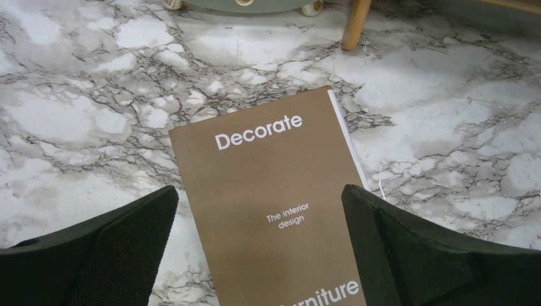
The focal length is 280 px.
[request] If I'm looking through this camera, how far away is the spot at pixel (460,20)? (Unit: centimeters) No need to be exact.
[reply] 35 cm.
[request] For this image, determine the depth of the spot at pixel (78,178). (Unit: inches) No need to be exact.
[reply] 10 in.
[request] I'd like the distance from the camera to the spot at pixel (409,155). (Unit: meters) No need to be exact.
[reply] 0.30 m.
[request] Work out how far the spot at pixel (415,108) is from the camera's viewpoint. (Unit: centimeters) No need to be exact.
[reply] 32 cm.
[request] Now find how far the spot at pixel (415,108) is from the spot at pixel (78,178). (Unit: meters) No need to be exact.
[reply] 0.36 m.
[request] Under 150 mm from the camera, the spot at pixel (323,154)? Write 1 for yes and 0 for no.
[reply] 0
